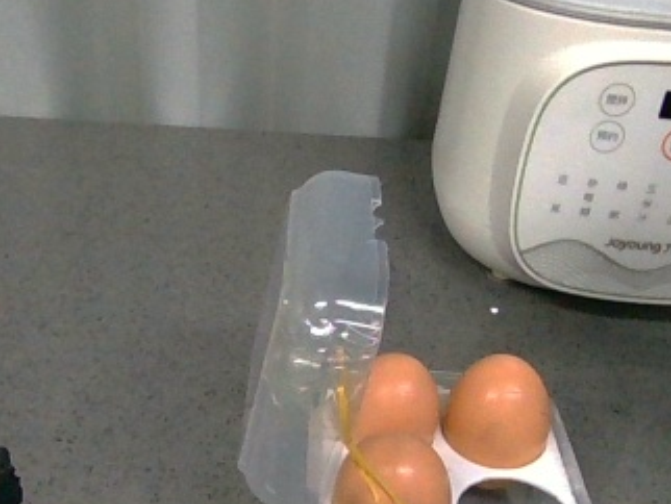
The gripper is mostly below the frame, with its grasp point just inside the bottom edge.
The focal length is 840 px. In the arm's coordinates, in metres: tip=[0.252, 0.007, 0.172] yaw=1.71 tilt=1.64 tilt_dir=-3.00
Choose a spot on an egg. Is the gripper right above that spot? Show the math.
Egg: pixel (499, 409)
Going straight down, the gripper lands: below the image
Offset right in the image ≈ 0.077 m
Offset up in the image ≈ 0.184 m
Image right, in the arm's axes = (cos(yaw), sin(yaw)) = (cos(1.71), sin(1.71)) = (-0.139, 0.990)
Image up, in the arm's axes = (-sin(yaw), cos(yaw)) = (-0.990, -0.139)
Move = offset right × image right + offset up × image up = 0.077 × (-0.139, 0.990) + 0.184 × (-0.990, -0.139) = (-0.193, 0.051) m
Target = tip + move = (0.252, 0.007) + (-0.193, 0.051) = (0.059, 0.058) m
Distance to move = √((-0.193)² + 0.051²) = 0.200 m
Lined up (within 0.02 m)? 0.200 ≥ 0.02, so no
